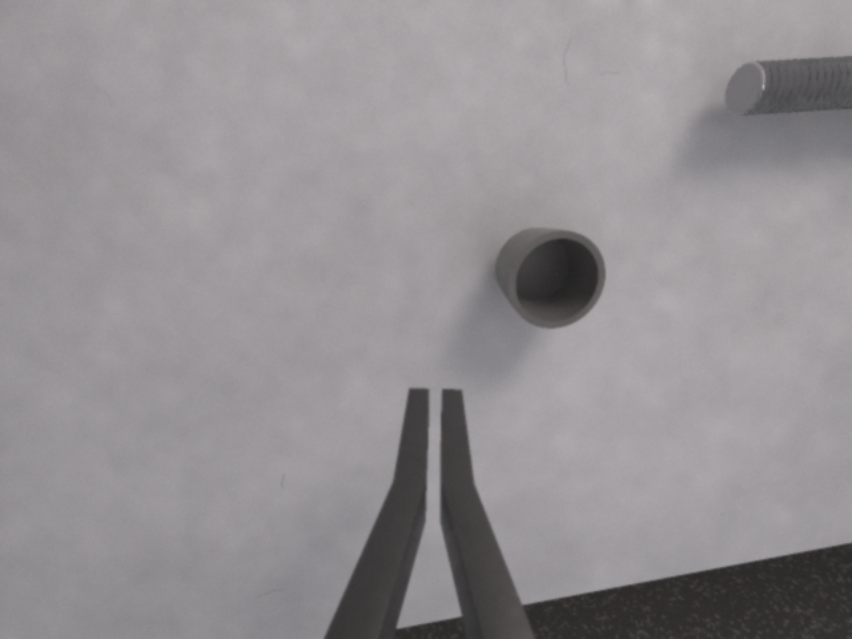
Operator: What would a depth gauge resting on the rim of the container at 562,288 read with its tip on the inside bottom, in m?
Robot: 0.02
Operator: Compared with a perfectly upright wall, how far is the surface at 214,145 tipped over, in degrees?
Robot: 90
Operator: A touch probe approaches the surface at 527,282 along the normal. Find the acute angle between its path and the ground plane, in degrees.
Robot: 90
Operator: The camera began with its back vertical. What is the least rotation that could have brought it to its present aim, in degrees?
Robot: 71
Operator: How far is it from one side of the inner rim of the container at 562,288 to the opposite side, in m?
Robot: 0.03
